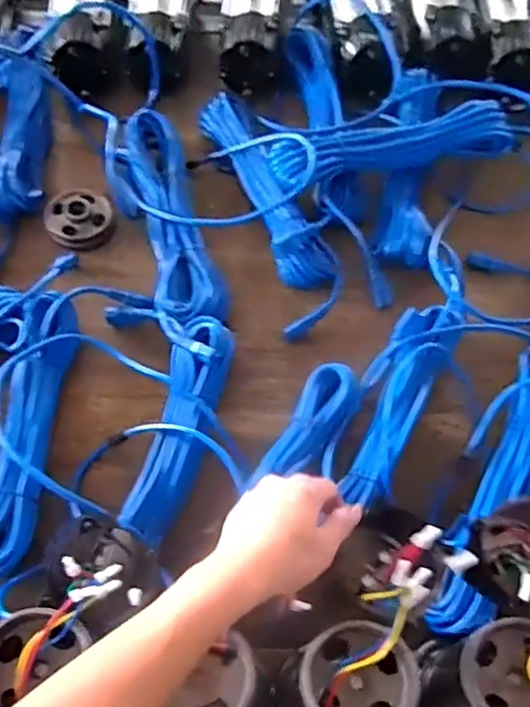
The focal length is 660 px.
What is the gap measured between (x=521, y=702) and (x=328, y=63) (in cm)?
94.9

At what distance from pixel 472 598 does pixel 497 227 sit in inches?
20.73

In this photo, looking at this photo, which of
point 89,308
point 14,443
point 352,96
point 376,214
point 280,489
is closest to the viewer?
point 280,489

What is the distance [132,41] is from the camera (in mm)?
1101

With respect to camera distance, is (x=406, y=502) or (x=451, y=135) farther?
(x=451, y=135)

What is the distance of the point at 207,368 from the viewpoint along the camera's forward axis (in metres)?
0.783

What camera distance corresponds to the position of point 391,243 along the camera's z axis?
0.927m

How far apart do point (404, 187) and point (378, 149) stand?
62 millimetres

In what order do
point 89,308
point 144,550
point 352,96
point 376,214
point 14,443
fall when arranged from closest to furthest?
point 144,550, point 14,443, point 89,308, point 376,214, point 352,96

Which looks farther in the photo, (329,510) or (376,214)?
(376,214)

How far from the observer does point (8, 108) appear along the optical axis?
1.051 m

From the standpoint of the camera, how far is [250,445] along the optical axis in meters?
0.808

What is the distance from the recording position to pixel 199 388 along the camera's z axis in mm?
780

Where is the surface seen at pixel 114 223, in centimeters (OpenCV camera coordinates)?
(-21.2, -17.0, 96.6)

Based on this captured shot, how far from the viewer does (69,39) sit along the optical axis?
1082 millimetres

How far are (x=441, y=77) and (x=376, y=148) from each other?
0.210 meters

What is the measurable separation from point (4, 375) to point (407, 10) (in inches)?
34.80

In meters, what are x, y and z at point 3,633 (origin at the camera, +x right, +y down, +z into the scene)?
(-0.212, 0.226, 0.492)

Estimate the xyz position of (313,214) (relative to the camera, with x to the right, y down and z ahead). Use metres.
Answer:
(0.065, -0.178, 0.954)

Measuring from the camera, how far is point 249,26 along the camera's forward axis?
1109 mm

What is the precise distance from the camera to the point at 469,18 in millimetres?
1113

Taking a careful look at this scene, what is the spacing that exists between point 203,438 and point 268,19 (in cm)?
69.7
